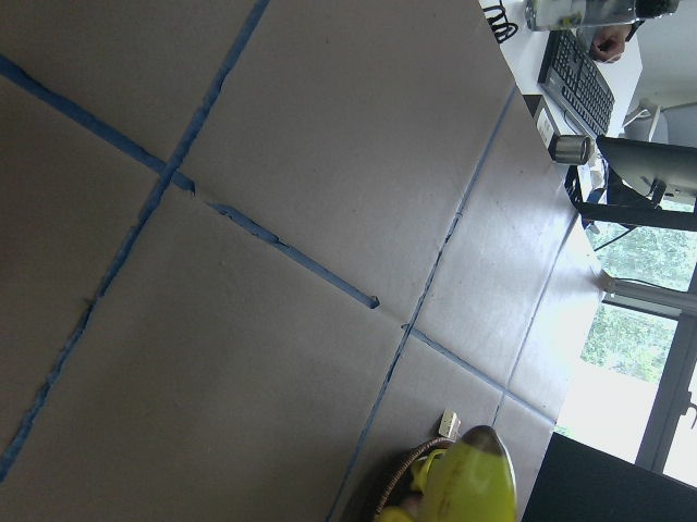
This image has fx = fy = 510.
the surface at x=533, y=17/the surface at x=408, y=442 farther from lens: the surface at x=533, y=17
the surface at x=279, y=290 depth value: 48.7 cm
the surface at x=162, y=461 distance from viewpoint: 42.7 cm
Distance (the surface at x=162, y=461, the surface at x=643, y=182): 110.4 cm
